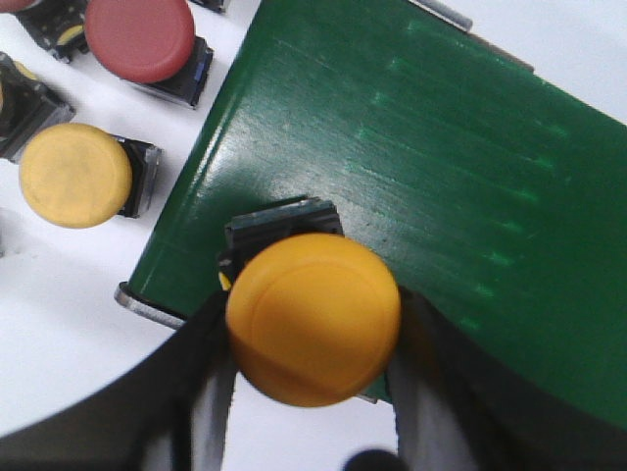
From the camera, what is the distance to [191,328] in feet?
0.33

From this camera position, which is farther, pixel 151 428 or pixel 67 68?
pixel 67 68

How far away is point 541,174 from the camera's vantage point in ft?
0.66

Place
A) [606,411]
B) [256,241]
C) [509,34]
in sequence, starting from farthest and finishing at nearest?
[509,34] > [606,411] > [256,241]

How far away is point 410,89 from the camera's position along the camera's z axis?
192 millimetres

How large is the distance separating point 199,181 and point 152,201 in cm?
7.7

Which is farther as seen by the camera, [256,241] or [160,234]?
[160,234]

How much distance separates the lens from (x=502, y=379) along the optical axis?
8.1 cm

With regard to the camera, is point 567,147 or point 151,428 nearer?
point 151,428

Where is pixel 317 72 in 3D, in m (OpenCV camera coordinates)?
(0.001, -0.055, 0.187)

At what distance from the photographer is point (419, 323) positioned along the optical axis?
0.10 m

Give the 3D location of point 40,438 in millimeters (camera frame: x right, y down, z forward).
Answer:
(-34, 28, 61)

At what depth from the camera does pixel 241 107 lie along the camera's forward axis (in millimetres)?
184

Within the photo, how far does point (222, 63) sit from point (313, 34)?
7.8 centimetres

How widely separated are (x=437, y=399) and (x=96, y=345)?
0.21 meters

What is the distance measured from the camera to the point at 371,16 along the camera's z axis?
188 millimetres

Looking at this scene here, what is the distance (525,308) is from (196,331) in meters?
0.15

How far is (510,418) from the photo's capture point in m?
0.07

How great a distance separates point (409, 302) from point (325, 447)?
0.626 ft

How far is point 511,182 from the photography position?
0.20m

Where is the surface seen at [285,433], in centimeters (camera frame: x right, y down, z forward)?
(-1.6, 12.1, 26.6)

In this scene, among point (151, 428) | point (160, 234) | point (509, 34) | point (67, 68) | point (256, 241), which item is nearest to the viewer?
point (151, 428)

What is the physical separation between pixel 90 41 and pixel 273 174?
0.08 metres
